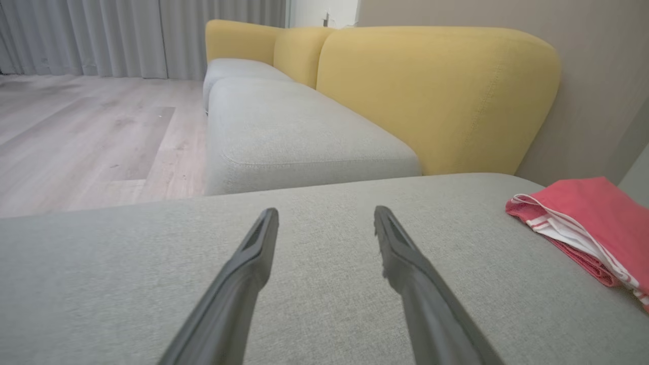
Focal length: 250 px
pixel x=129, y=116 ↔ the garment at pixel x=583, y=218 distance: 221cm.
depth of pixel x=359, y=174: 61cm.
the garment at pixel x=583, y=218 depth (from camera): 31cm.
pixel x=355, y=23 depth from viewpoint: 163cm.
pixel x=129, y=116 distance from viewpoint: 165cm.
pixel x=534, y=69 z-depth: 58cm.
